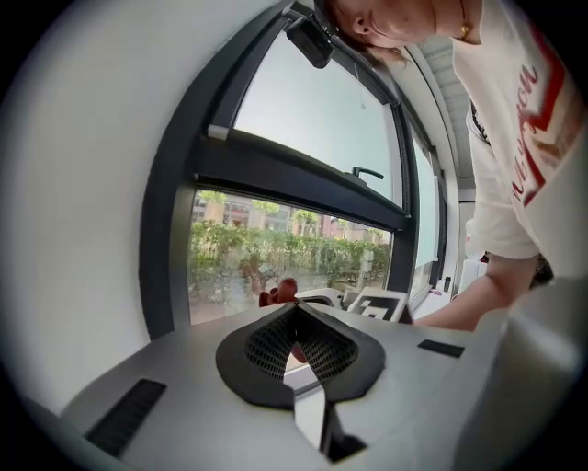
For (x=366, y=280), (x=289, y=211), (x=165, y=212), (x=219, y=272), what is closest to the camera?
(x=165, y=212)

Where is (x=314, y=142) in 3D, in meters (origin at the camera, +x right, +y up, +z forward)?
(0.064, 0.276, 0.353)

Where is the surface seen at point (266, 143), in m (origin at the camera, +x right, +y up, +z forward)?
(-0.045, 0.164, 0.215)

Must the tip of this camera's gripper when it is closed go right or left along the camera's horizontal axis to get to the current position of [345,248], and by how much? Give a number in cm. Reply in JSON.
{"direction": "right", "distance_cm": 19.0}

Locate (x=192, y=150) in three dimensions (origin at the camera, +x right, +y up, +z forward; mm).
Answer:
(-139, 121, 149)

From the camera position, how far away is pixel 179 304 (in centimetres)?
17.6

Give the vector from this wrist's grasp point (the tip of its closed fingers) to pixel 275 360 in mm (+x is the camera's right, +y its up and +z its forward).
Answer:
(-20, -32, -33)

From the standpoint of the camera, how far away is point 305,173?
27.2 cm

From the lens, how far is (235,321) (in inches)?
2.91

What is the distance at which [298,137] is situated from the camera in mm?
328

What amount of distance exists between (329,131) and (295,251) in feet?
1.324

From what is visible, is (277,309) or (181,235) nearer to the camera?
(277,309)

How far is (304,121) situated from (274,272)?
0.442 meters

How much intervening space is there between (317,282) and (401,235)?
1.767 feet

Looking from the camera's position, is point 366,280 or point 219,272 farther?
point 366,280

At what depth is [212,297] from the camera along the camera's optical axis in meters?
0.289

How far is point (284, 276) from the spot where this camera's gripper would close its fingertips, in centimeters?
28.1

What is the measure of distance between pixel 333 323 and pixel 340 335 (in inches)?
0.41

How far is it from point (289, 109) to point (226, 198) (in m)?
0.307

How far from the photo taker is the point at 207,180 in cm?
22.7

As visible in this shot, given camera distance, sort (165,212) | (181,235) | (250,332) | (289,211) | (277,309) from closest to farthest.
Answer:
(250,332) → (277,309) → (165,212) → (181,235) → (289,211)

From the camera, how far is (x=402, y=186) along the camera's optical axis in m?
0.576

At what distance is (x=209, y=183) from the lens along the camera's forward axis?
0.235 meters

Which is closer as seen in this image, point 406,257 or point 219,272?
point 219,272

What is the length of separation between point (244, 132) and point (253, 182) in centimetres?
8.8

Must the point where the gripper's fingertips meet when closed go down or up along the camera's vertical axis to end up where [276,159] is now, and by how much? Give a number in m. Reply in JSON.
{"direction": "up", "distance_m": 0.200}

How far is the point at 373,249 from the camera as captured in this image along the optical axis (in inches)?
23.04
